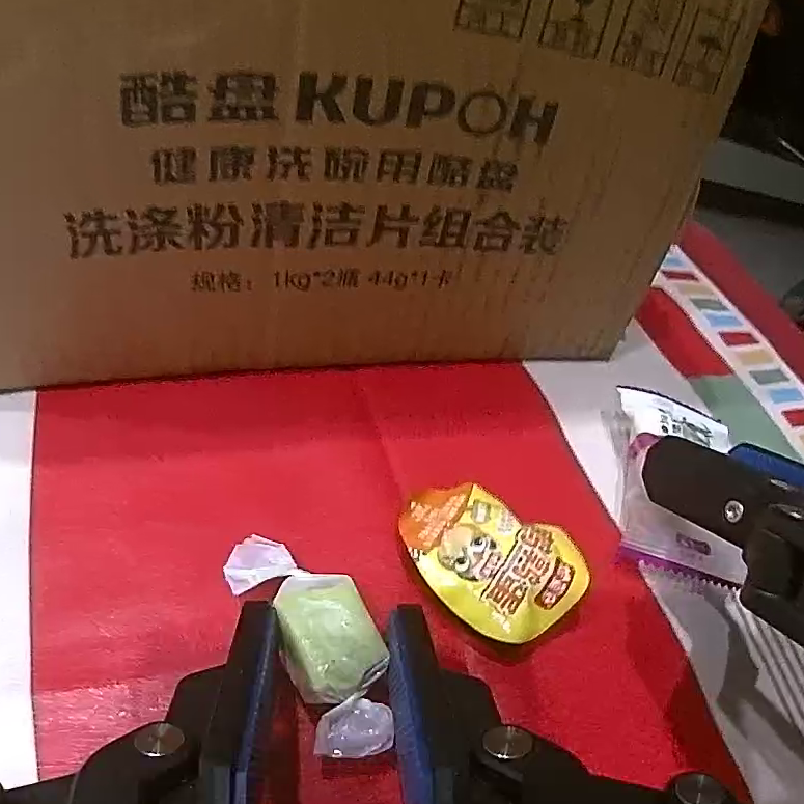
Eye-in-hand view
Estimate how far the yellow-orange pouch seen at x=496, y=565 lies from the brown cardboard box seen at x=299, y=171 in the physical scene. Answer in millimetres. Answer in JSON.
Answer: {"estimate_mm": 101}
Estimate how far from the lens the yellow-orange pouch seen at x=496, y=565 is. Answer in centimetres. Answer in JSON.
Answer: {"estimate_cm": 13.8}
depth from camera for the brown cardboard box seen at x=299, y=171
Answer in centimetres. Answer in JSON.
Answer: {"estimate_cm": 13.9}
